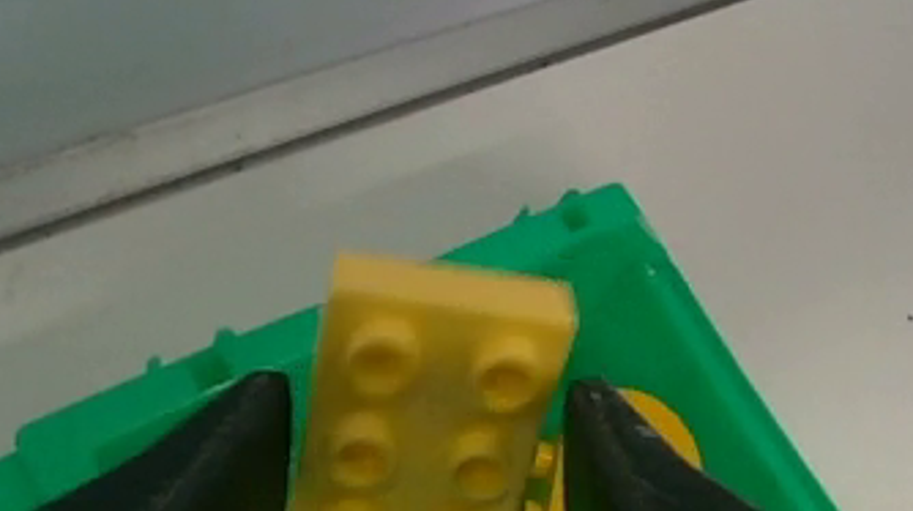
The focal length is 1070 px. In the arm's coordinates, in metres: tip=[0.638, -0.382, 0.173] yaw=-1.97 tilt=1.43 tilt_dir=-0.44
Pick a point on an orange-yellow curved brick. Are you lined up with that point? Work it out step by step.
Orange-yellow curved brick: at (435, 370)
Where the gripper would land if it went straight down: (419, 397)
Gap right in the picture ≈ -0.001 m
Gap up in the picture ≈ -0.002 m
Picture right, in the arm's axes = (cos(yaw), sin(yaw)) = (cos(-1.97), sin(-1.97)) = (-0.389, -0.921)
Picture up, in the arm's axes = (-sin(yaw), cos(yaw)) = (0.921, -0.389)
Move = gap right * picture right + gap up * picture up = -0.001 * (-0.389, -0.921) + (-0.002) * (0.921, -0.389) = (-0.001, 0.002) m
Goal = tip + move = (0.638, -0.382) + (-0.001, 0.002) = (0.637, -0.380) m
Length of the move = sqrt((-0.001)^2 + 0.002^2) = 0.002 m
Lined up (within 0.02 m)? 0.002 < 0.02, so yes
